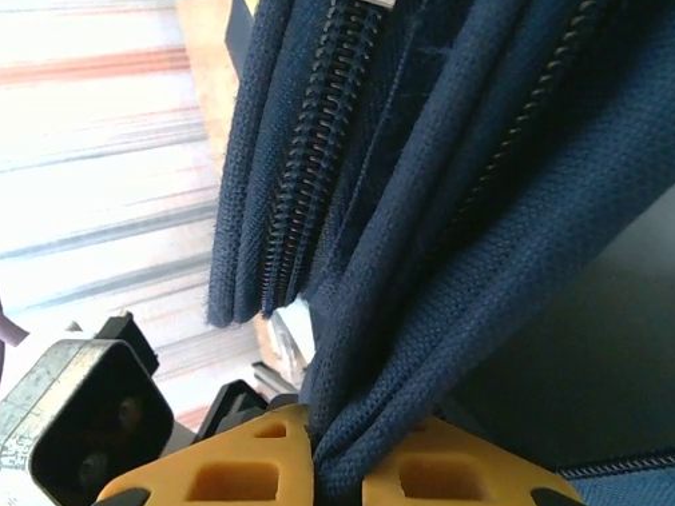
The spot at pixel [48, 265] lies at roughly 68.6 cm from the camera.
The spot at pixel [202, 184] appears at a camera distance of 76.5 cm.
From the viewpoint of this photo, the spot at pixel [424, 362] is 6.7 cm away.
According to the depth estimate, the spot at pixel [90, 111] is 69.4 cm from the camera.
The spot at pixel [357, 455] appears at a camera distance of 6.8 cm.
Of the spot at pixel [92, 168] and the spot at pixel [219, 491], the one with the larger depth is the spot at pixel [92, 168].
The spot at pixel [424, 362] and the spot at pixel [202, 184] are 73.7 cm apart.
